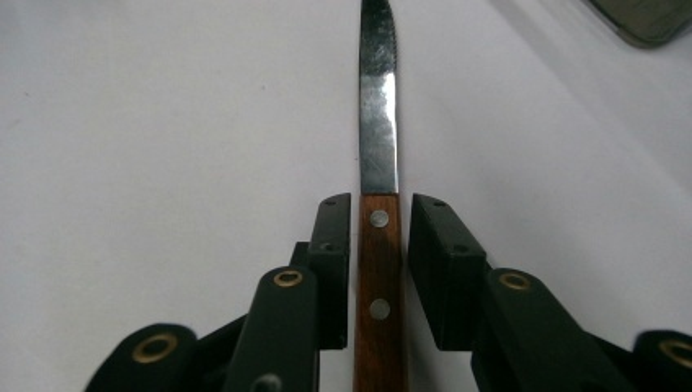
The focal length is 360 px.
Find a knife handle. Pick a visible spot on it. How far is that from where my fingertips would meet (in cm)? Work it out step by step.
Where the fingertips would meet: at (373, 223), depth ~ 11.2 cm
Knife handle: at (381, 376), depth ~ 8.4 cm
Forward = object depth - fingertip depth = 8.4 - 11.2 = -2.8 cm
Right of the fingertips ~ 0.0 cm
Down from the fingertips ~ 3.4 cm
Distance = sqrt(forward**2 + right**2 + down**2) = sqrt((-2.8)**2 + 0.0**2 + 3.4**2) = 4.4 cm
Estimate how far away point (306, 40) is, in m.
0.151
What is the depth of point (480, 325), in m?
0.070
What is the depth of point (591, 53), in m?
0.135
